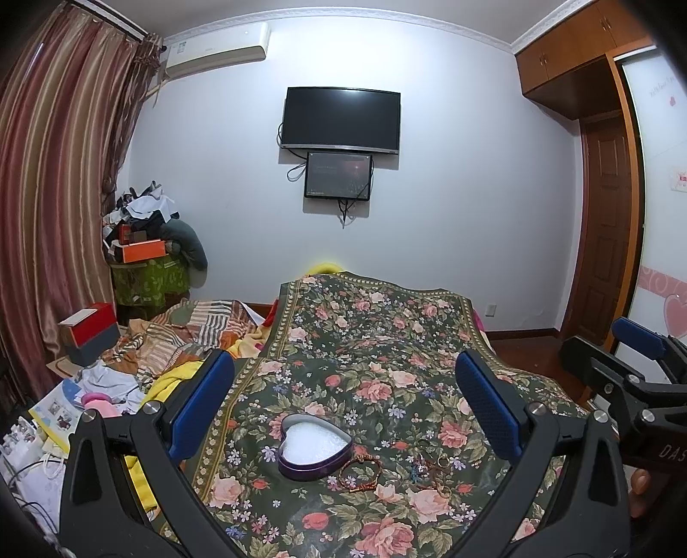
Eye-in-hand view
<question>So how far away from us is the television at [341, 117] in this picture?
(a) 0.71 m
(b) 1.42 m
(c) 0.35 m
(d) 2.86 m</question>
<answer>(b) 1.42 m</answer>
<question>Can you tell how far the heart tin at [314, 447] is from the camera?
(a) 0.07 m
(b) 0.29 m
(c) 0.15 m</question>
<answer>(b) 0.29 m</answer>
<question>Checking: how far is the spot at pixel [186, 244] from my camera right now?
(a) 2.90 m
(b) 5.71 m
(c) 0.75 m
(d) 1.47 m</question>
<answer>(d) 1.47 m</answer>
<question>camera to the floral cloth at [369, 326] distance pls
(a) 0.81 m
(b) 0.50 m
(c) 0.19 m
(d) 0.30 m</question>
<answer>(a) 0.81 m</answer>
